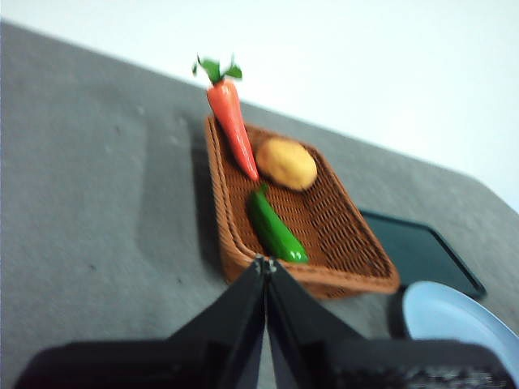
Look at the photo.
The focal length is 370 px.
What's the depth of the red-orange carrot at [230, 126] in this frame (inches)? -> approx. 19.3 in
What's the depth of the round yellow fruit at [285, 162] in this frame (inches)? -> approx. 19.7 in
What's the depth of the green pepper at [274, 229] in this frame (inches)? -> approx. 15.4 in
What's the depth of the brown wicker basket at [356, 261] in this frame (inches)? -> approx. 16.3 in
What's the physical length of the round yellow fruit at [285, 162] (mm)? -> approx. 95 mm
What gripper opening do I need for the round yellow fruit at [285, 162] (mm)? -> approx. 65 mm
